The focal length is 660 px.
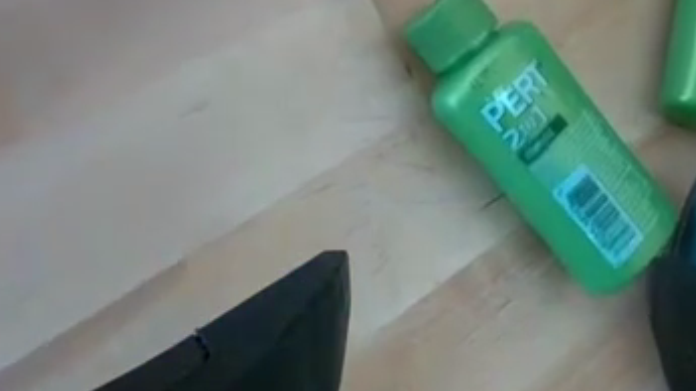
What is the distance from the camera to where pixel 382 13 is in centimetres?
18.8

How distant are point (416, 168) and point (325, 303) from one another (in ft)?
0.346

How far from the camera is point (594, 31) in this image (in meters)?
0.209

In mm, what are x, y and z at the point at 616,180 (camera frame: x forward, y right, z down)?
(180, 78, -4)

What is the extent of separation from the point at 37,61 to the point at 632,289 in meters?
0.187

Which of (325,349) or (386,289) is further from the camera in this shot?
(386,289)

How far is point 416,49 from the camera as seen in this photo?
0.590 feet

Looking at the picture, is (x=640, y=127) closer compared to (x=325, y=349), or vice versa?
(x=325, y=349)

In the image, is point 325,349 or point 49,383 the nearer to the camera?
point 325,349

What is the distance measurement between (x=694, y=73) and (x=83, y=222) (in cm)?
18.0

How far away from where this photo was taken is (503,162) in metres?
0.178

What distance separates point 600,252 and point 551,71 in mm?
54

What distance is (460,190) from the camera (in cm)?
19.6

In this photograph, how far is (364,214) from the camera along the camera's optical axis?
18.7 cm

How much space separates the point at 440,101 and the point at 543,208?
0.042 m

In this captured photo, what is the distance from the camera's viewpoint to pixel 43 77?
0.165 m

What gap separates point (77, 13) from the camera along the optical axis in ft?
0.546

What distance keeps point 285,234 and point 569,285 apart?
0.094 m

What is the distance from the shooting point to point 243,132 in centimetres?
17.8

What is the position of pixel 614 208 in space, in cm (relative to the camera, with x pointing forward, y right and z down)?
(18.0, 7.7, 0.4)

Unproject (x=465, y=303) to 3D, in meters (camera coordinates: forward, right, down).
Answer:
(0.196, 0.036, 0.033)
